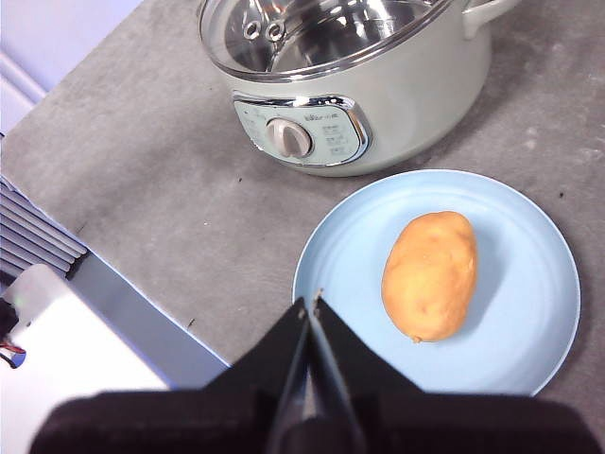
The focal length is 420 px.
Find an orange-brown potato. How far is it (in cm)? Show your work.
Position in the image: (430, 274)
Edges: (430, 212), (430, 341)
Span in the image = 341 - 212 = 129 px
True span ≈ 9.0 cm
Depth = focal length · true span / span in the image = 420 · 9.0 / 129 = 29.3 cm
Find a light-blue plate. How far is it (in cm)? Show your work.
Position in the image: (529, 227)
Edges: (342, 201), (565, 356)
Span in the image = √((565 - 342)² + (356 - 201)²) = 272 px
True span ≈ 19.7 cm
Depth = focal length · true span / span in the image = 420 · 19.7 / 272 = 30.4 cm
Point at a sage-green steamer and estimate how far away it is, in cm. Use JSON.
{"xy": [397, 104], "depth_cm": 32.5}
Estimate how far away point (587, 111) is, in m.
0.36
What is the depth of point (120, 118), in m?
0.61
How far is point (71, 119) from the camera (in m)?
0.66
